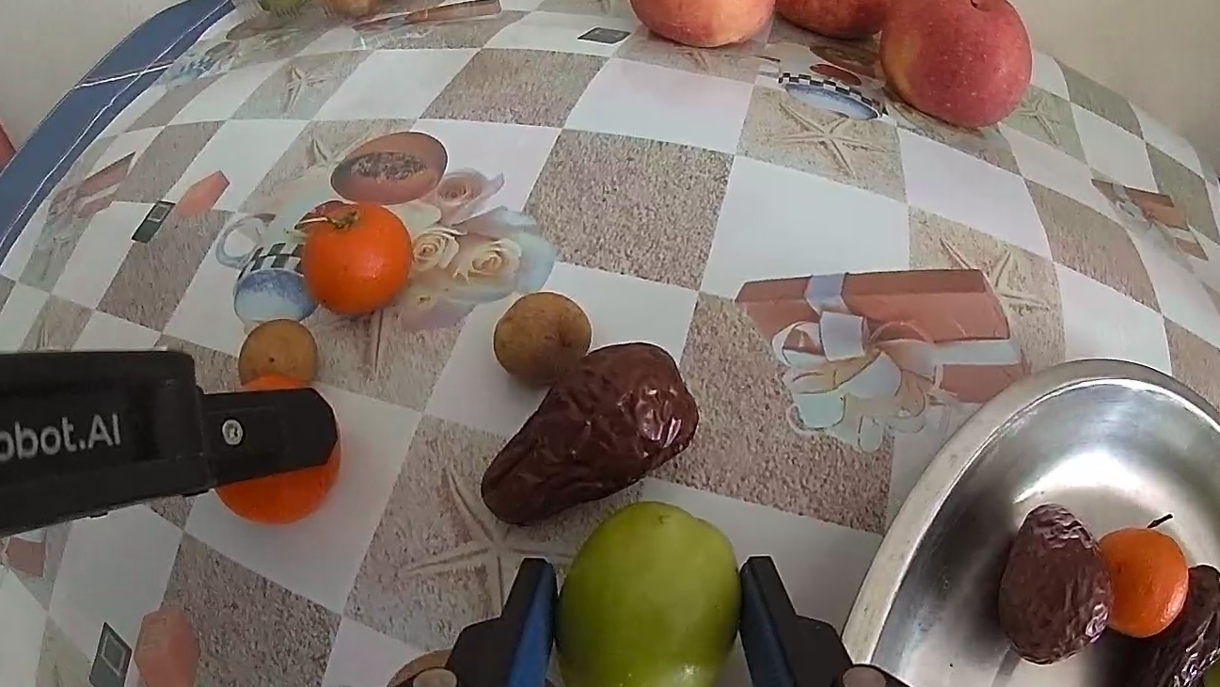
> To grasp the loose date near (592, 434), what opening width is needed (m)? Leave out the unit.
0.029
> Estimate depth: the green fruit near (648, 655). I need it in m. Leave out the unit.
0.104
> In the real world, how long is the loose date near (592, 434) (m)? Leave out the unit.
0.055
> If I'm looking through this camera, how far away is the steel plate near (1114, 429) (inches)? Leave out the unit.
5.4
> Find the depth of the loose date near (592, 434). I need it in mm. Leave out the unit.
126
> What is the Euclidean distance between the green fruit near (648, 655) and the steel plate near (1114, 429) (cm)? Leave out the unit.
15.8
